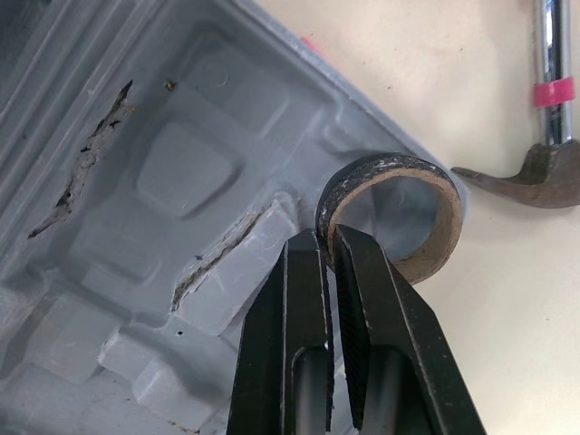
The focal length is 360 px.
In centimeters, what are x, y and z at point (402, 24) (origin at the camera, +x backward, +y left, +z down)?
(-11.8, -3.8, -6.5)

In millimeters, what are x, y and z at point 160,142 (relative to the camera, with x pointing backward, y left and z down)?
(-116, 42, -25)

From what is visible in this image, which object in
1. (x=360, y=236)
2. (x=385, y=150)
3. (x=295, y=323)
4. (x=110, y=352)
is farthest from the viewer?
(x=110, y=352)

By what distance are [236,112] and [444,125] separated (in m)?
0.074

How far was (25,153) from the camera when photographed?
103 mm

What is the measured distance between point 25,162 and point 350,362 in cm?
10.7

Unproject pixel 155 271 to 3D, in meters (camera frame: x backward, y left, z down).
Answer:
(-0.133, 0.050, 0.019)

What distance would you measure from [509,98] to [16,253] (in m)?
0.178

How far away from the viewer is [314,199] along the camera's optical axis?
0.126 meters

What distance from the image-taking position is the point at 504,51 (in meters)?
0.121

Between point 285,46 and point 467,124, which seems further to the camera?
point 467,124

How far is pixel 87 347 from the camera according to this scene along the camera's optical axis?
0.452ft

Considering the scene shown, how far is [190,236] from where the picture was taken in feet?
0.425

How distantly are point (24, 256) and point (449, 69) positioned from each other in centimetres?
15.8

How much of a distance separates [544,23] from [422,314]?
0.348ft

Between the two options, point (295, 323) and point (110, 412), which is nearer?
point (295, 323)

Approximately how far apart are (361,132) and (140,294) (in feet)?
0.325

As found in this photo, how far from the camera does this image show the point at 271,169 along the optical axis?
4.86 inches

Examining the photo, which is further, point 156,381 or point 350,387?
point 156,381

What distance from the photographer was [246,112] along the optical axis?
11.7 centimetres

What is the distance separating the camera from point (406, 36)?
11.9 centimetres

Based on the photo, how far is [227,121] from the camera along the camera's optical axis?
11.8 cm

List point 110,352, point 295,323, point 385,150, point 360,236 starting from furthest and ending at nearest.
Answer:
1. point 110,352
2. point 385,150
3. point 360,236
4. point 295,323
